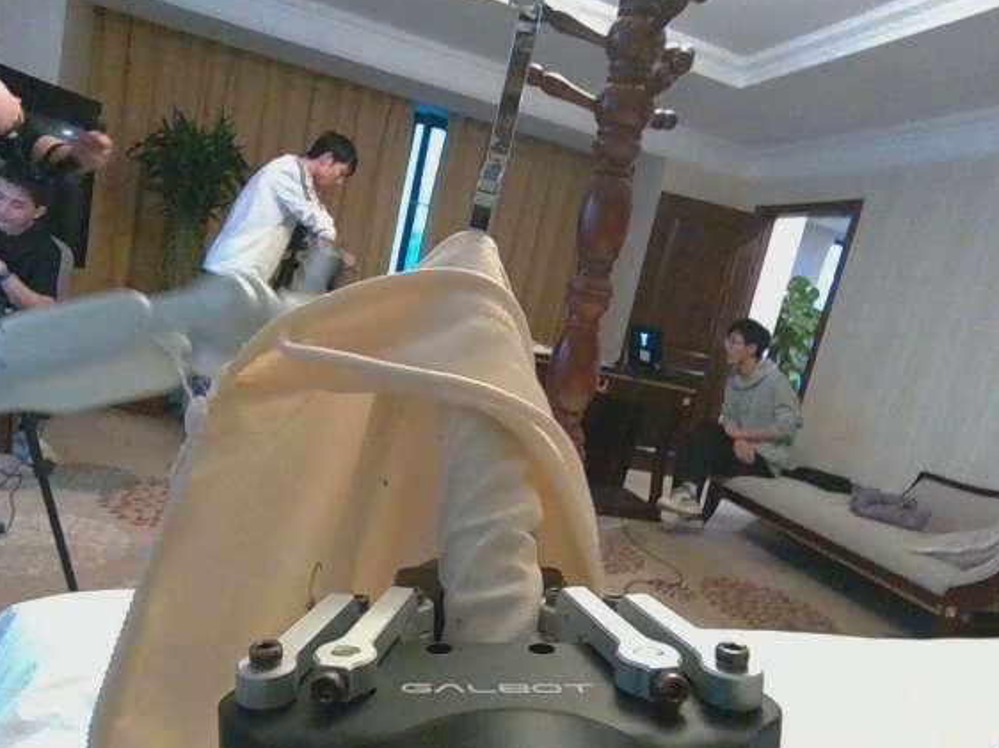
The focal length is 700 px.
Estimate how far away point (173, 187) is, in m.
4.355
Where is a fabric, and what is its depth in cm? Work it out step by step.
Position in the image: (761, 400)
Opposite edges: (729, 374), (793, 438)
Span in the image = sqrt((793 - 729)^2 + (438 - 374)^2) = 91 px
Physical span: about 48.3 cm
Distance = focal length * physical span / span in the image = 700 * 48.3 / 91 = 371.5 cm
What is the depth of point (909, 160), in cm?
400.7
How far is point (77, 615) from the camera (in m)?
0.745
